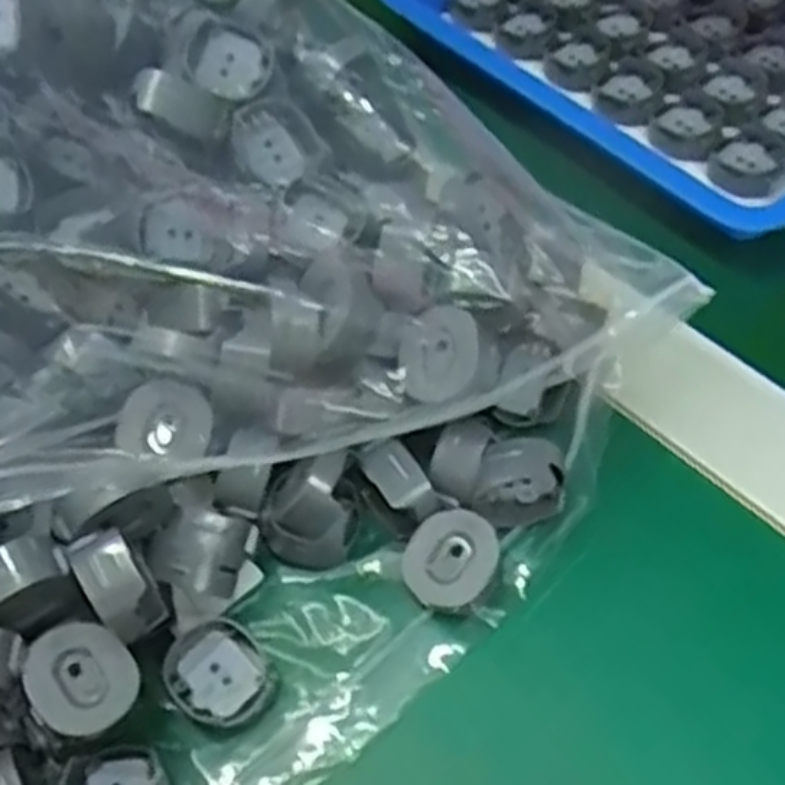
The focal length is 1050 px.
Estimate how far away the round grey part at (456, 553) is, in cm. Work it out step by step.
Edge pixels: (450, 509), (450, 610)
Physical span ≈ 2.9 cm
Span in pixels = 610 - 509 = 101 px
Depth = focal length × physical span / span in pixels = 1050 × 2.9 / 101 = 30.1 cm
